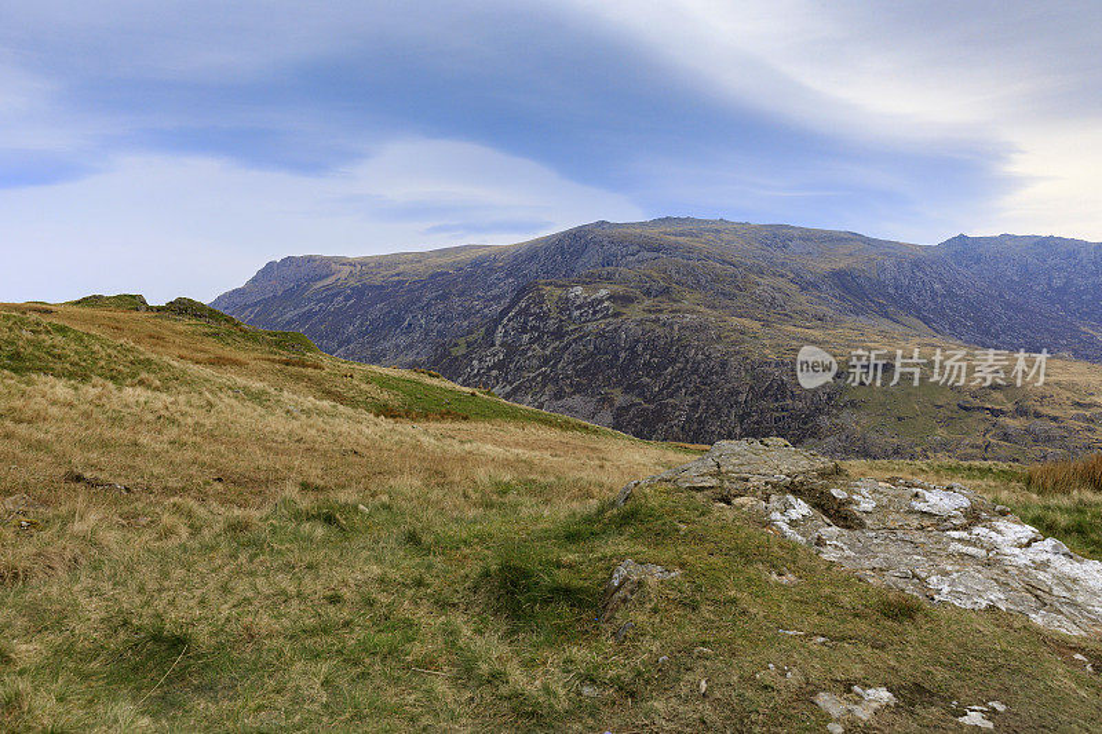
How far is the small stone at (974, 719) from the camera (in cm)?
468.4
